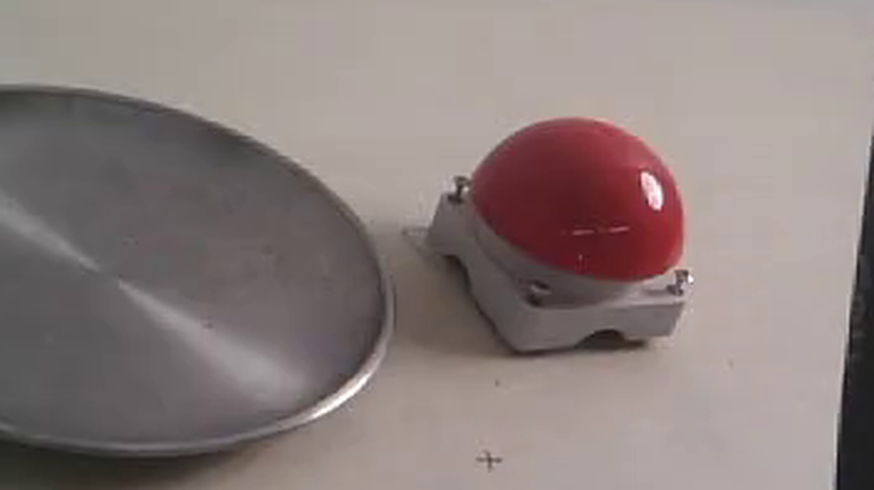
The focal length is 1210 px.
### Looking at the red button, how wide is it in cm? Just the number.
8.2

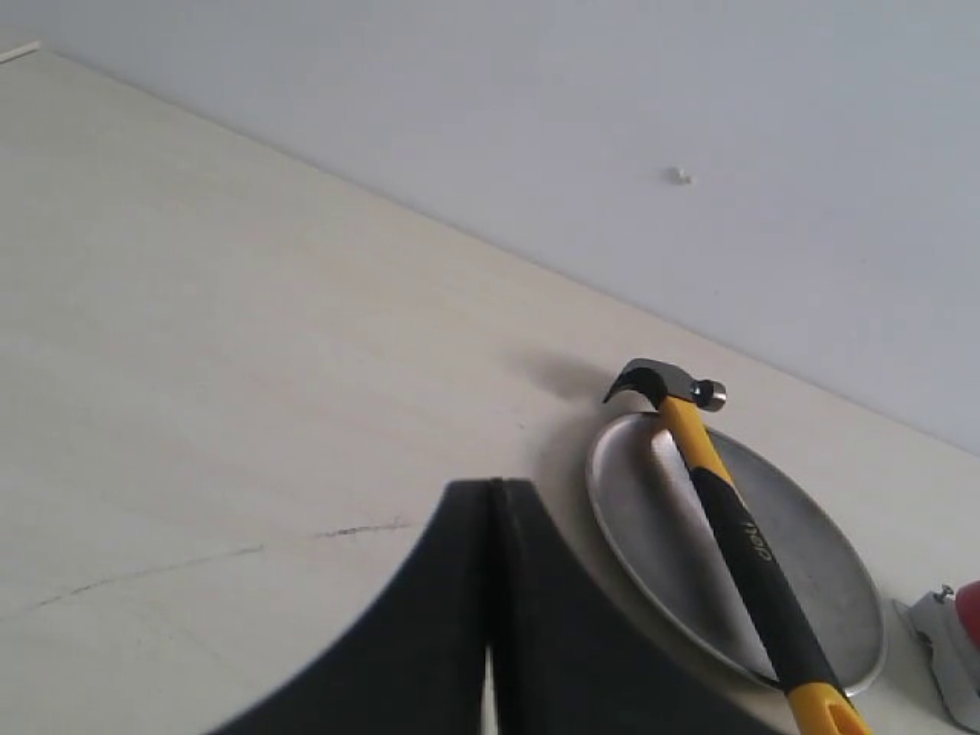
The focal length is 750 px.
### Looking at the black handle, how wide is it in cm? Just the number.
2.7

